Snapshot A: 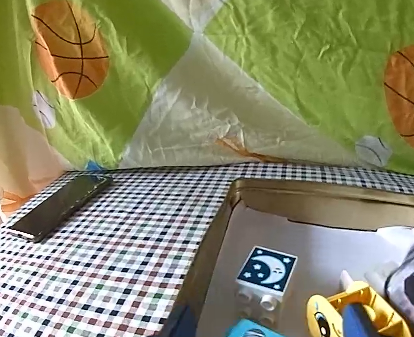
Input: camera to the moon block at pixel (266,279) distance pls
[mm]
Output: 166 millimeters
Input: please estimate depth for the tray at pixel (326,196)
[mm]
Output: 260 millimeters
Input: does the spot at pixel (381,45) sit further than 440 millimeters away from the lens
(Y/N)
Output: N
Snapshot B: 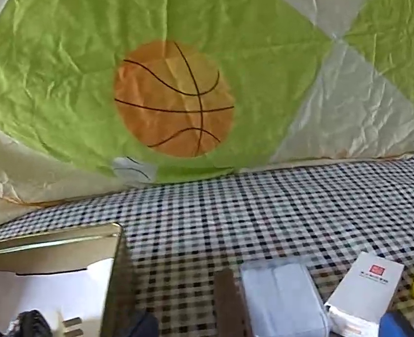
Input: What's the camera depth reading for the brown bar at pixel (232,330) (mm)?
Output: 163 millimeters
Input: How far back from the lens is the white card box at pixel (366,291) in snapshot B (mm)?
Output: 173 millimeters
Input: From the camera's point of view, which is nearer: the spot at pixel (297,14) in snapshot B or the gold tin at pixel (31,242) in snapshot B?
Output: The gold tin at pixel (31,242) in snapshot B
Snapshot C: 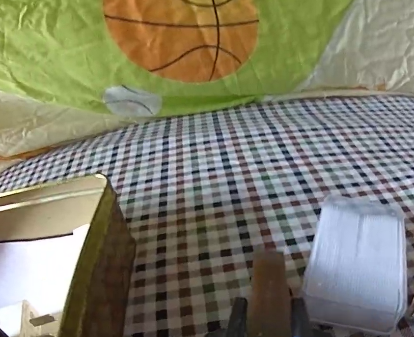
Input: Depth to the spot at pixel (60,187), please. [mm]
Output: 180 millimeters
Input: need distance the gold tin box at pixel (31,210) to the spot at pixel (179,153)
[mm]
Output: 147 millimeters
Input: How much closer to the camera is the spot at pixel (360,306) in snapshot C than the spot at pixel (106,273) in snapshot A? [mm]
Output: 132 millimeters
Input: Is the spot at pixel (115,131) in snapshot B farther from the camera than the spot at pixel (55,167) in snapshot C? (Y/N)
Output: Y
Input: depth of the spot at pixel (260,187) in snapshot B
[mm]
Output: 412 millimeters
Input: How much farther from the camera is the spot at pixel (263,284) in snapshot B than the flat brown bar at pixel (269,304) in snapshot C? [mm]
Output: 98 millimeters
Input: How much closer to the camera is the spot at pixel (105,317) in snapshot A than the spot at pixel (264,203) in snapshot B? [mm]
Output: 173 millimeters
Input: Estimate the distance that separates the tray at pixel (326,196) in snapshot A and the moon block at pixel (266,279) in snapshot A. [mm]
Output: 127 millimeters
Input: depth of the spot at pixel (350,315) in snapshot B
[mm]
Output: 156 millimeters
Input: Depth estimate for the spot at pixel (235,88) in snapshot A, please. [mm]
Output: 396 millimeters
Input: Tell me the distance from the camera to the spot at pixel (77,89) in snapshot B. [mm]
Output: 350 millimeters
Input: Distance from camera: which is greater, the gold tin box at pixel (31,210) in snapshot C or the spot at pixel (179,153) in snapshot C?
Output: The spot at pixel (179,153) in snapshot C
